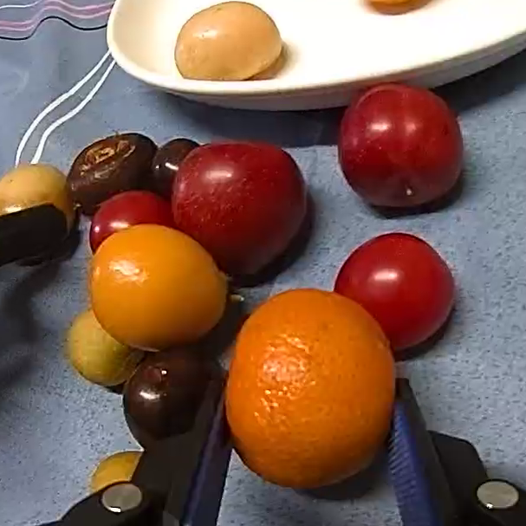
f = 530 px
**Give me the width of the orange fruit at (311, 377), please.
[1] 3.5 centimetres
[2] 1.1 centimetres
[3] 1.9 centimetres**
[1] 3.5 centimetres

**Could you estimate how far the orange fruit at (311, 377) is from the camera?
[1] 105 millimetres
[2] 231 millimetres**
[1] 105 millimetres

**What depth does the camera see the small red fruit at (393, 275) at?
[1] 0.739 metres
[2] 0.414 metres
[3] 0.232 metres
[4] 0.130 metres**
[4] 0.130 metres

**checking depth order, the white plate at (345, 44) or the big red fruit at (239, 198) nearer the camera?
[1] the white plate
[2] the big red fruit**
[2] the big red fruit

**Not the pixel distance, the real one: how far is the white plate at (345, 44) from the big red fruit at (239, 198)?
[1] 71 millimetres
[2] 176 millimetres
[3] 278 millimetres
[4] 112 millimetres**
[4] 112 millimetres

